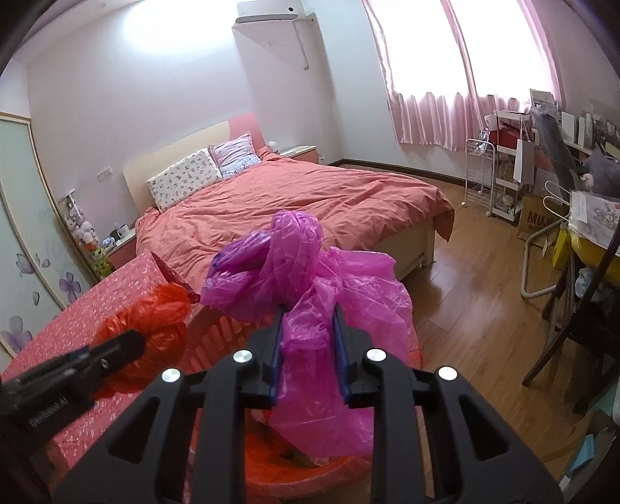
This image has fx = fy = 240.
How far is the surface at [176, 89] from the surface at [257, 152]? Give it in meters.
1.155 m
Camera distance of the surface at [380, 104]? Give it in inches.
82.8 in
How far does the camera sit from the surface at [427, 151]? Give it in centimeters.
198.4 cm
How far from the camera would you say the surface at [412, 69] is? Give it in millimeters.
1543 mm
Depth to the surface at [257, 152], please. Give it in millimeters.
2259 mm
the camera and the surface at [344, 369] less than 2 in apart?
nope
